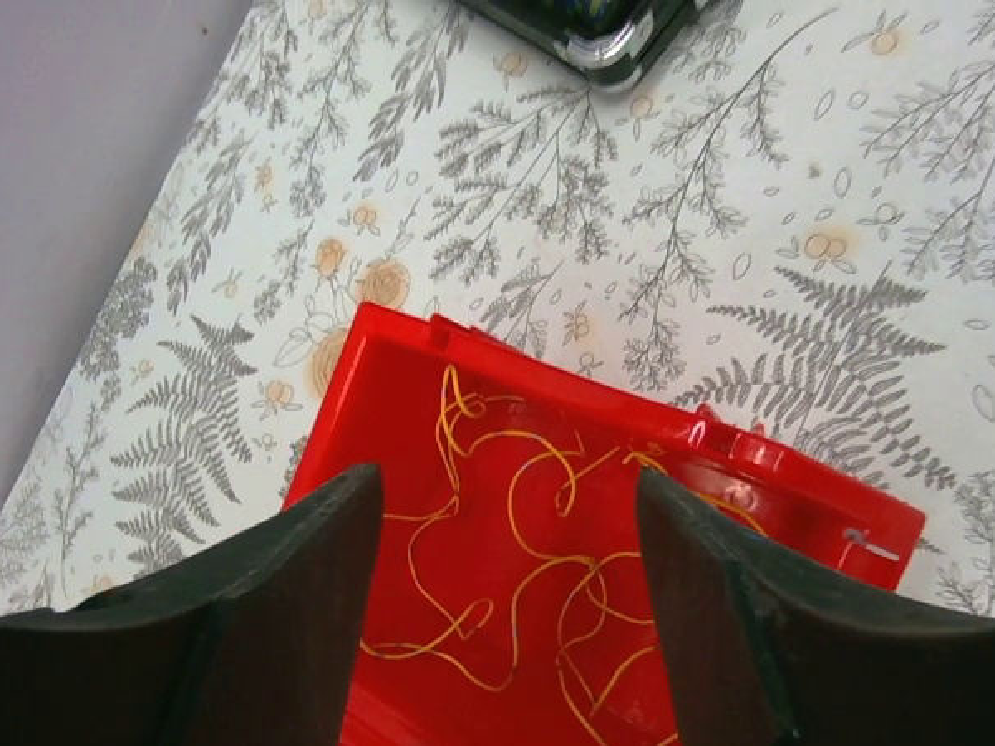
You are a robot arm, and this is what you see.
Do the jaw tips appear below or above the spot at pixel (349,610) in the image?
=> In the image, the jaw tips are above the spot at pixel (349,610).
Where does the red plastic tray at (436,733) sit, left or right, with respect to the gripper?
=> Easy: left.
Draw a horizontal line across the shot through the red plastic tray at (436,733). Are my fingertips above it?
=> Yes.
